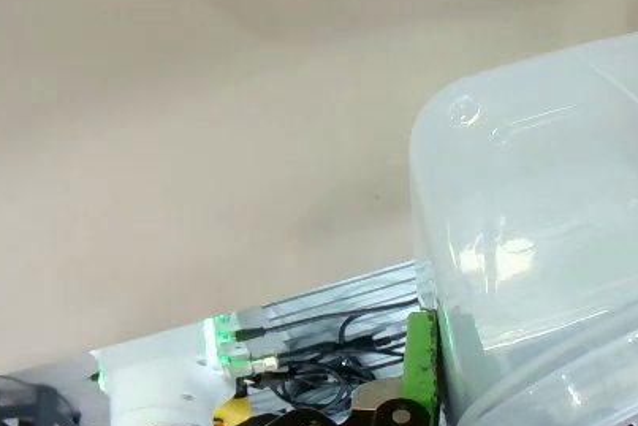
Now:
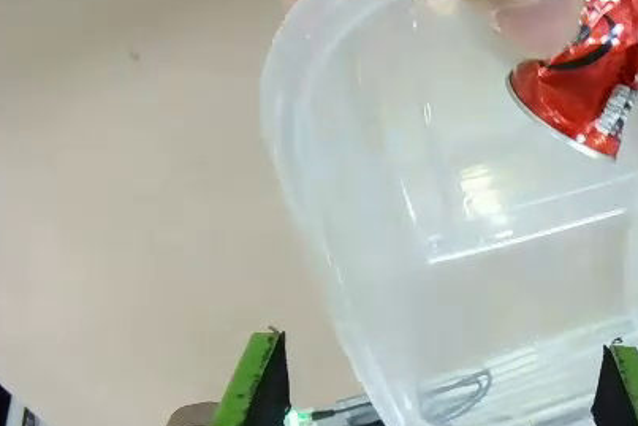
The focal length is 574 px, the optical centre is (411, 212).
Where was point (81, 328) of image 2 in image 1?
out of view
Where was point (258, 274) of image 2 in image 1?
[109, 89]
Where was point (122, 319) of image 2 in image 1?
out of view
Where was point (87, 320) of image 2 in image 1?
out of view
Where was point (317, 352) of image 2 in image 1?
[212, 227]
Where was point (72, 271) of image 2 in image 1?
out of view
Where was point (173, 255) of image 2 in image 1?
out of view
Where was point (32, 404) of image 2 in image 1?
out of view
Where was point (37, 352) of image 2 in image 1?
out of view
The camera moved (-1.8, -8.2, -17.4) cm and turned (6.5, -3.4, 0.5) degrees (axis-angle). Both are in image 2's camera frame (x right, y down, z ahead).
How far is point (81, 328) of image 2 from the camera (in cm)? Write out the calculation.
In image 1: out of view, so can't triangulate
Depth ~ 45.0 cm
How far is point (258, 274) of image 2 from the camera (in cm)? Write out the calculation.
In image 1: (109, 89)
Lens distortion: too large to triangulate
Depth ~ 45.5 cm
